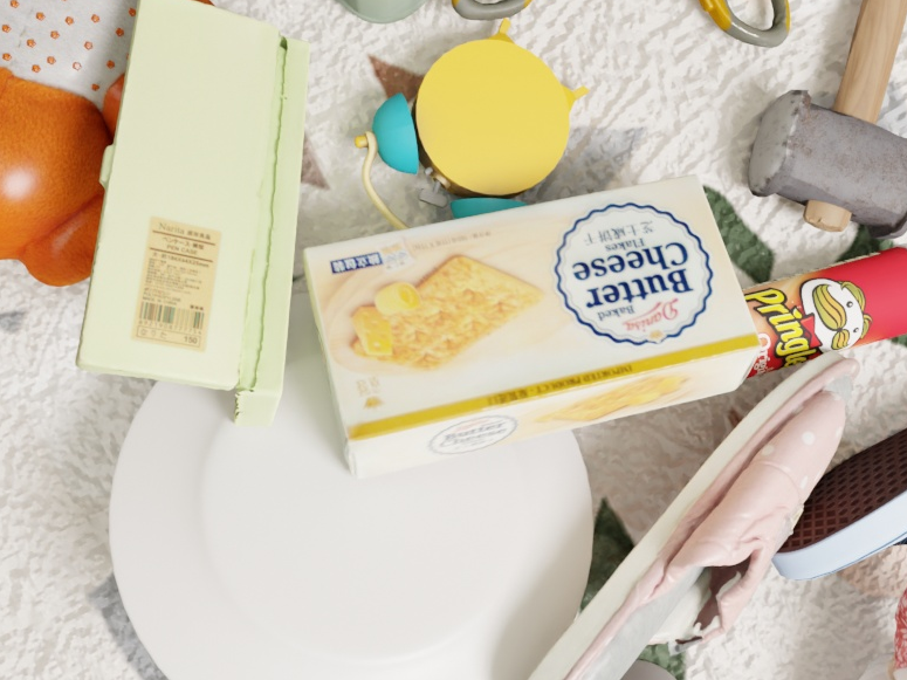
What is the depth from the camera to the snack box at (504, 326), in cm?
54.0
